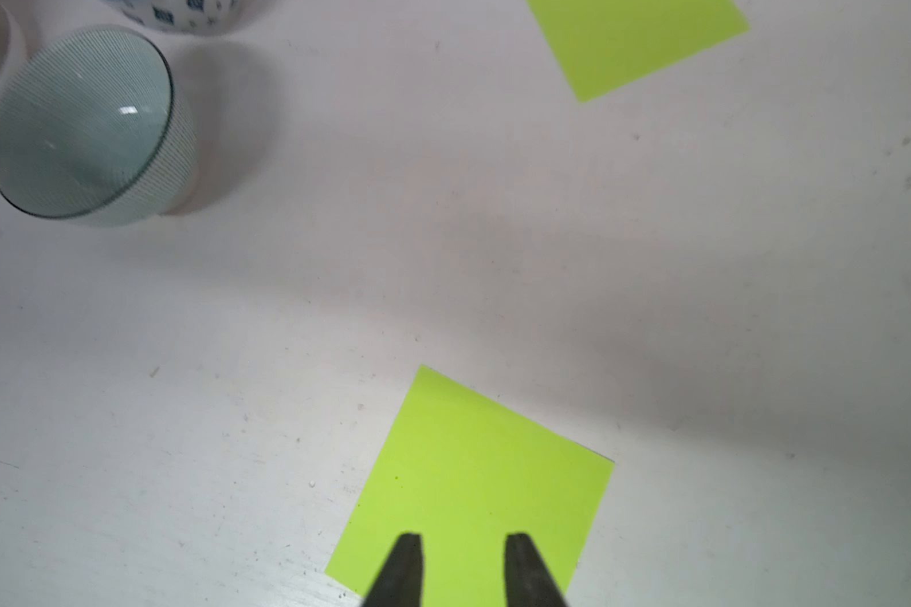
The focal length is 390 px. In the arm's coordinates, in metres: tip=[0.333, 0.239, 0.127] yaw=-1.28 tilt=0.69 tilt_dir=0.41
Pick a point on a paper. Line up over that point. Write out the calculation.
Paper: pixel (475, 488)
Spot straight below the gripper: (482, 484)
Gap right in the picture ≈ -0.004 m
Gap up in the picture ≈ -0.002 m
Picture right, in the arm's axes = (cos(yaw), sin(yaw)) = (cos(-1.28), sin(-1.28)) = (0.287, -0.958)
Picture up, in the arm's axes = (-sin(yaw), cos(yaw)) = (0.958, 0.287)
Move = gap right · picture right + gap up · picture up = -0.004 · (0.287, -0.958) + (-0.002) · (0.958, 0.287) = (-0.003, 0.003) m
New position = tip + move = (0.333, 0.239) + (-0.003, 0.003) = (0.330, 0.242) m
Length of the move = √((-0.003)² + 0.003²) = 0.004 m
Lined up before the move (within 0.02 m)? 0.004 < 0.02, so yes
